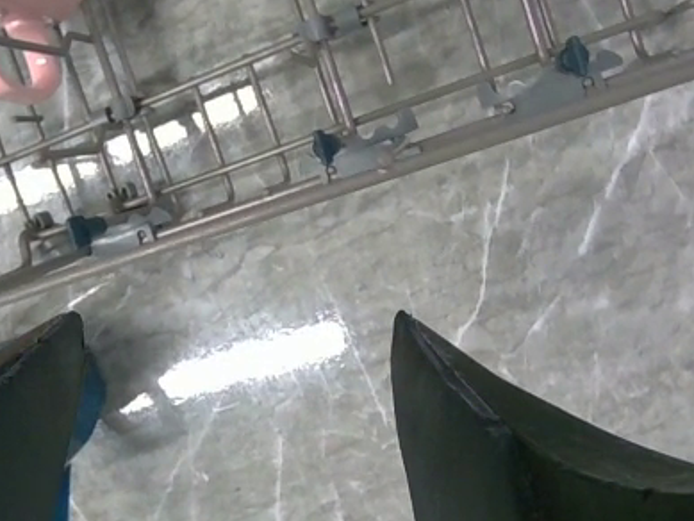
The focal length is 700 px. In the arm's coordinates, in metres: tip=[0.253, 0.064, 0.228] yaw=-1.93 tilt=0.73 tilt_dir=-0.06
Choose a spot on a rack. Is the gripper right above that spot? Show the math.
Rack: pixel (568, 72)
Where the gripper would land: (364, 205)
Offset right in the picture ≈ 0.077 m
Offset up in the picture ≈ 0.059 m
Picture right, in the arm's axes = (cos(yaw), sin(yaw)) = (cos(-1.93), sin(-1.93)) = (-0.352, -0.936)
Picture up, in the arm's axes = (-sin(yaw), cos(yaw)) = (0.936, -0.352)
Move = offset right × picture right + offset up × picture up = 0.077 × (-0.352, -0.936) + 0.059 × (0.936, -0.352) = (0.028, -0.093) m
Goal = tip + move = (0.253, 0.064) + (0.028, -0.093) = (0.281, -0.029) m
Distance to move = √(0.028² + (-0.093)²) = 0.097 m
Lined up (within 0.02 m)? 0.097 ≥ 0.02, so no
